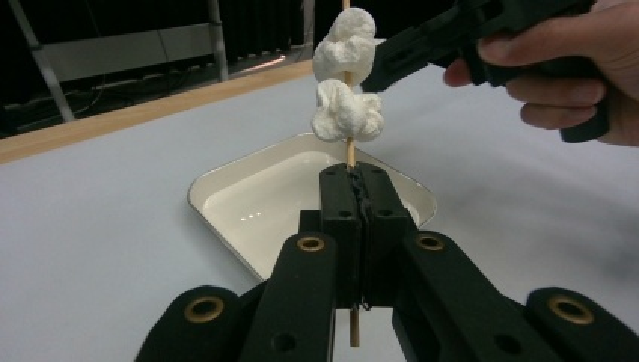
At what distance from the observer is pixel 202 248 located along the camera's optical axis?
23.0cm

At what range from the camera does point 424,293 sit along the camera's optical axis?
0.06 m

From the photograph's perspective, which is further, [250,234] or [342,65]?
[250,234]

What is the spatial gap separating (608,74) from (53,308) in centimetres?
33.7

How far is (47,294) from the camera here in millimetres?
197

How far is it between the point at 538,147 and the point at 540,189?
84 millimetres

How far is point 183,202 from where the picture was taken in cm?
26.7

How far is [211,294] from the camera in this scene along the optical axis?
0.206 ft

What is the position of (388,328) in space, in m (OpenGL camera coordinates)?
(0.040, -0.085, -0.190)

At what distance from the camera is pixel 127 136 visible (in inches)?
13.44

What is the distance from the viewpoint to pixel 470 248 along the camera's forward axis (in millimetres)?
241

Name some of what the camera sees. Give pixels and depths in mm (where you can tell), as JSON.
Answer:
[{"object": "skewer", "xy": [350, 156]}, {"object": "tray", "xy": [228, 190], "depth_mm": 276}]

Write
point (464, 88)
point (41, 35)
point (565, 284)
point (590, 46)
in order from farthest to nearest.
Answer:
point (41, 35), point (464, 88), point (565, 284), point (590, 46)

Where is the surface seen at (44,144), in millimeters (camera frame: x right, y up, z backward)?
(-302, 41, -356)

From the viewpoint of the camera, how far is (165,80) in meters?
1.98

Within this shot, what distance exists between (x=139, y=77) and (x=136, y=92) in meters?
0.13

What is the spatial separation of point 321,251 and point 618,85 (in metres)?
0.20

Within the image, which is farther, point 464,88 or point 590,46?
point 464,88
